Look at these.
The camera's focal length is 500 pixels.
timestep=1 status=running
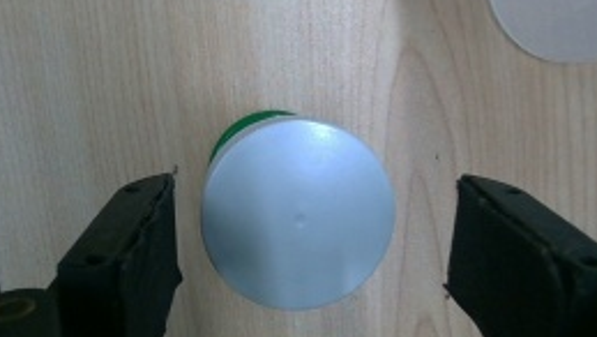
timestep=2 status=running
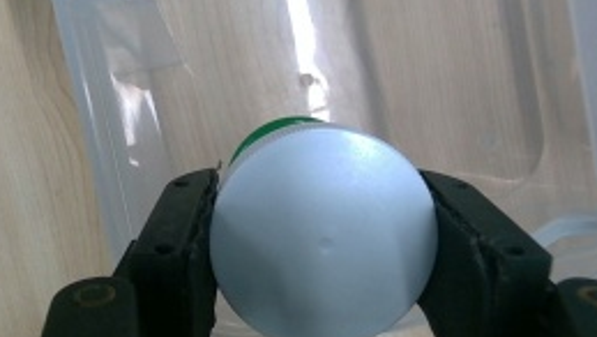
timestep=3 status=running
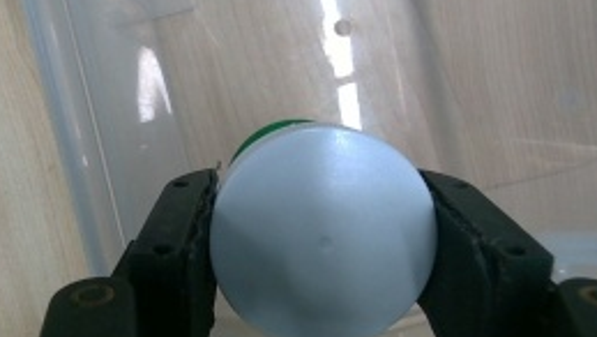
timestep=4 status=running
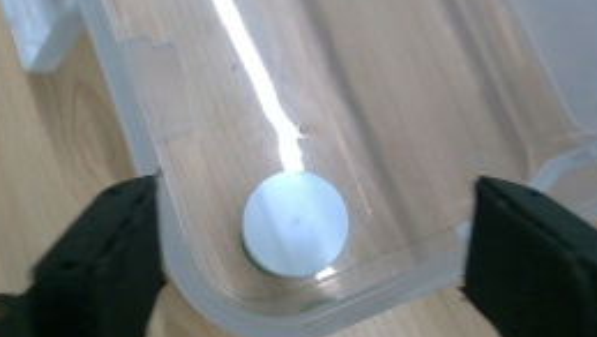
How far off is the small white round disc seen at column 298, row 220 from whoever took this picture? 189 millimetres
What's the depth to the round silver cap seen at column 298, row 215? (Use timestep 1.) 100 millimetres
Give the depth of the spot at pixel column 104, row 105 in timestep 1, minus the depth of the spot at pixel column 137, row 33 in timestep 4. -110 millimetres
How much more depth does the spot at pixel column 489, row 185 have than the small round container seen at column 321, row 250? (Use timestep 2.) 157 millimetres
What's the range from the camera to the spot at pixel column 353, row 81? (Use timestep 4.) 264 millimetres
